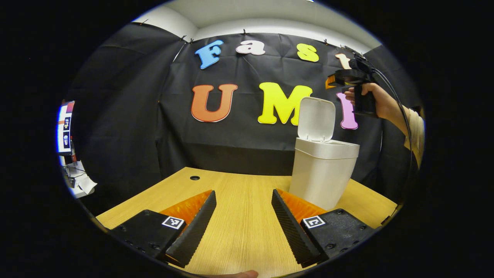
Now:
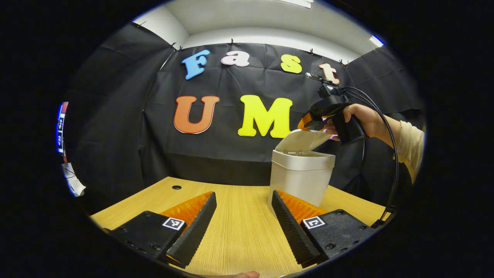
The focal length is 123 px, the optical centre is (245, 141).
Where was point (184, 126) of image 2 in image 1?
[202, 115]
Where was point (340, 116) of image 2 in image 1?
moved
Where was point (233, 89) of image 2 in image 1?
[251, 77]
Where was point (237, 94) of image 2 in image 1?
[256, 81]
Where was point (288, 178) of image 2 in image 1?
[314, 167]
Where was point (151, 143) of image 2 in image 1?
[168, 134]
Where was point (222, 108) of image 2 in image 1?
[241, 96]
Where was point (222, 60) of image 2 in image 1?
[237, 49]
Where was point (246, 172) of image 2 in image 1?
[266, 161]
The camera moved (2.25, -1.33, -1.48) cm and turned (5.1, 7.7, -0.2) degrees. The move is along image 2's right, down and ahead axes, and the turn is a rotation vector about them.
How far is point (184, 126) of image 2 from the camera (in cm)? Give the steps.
Match in image 1: (202, 115)
Lens distortion: too large to triangulate
Estimated depth ≈ 64.8 cm
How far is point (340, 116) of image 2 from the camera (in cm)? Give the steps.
Match in image 1: it moved, so can't triangulate
Estimated depth ≈ 23.2 cm
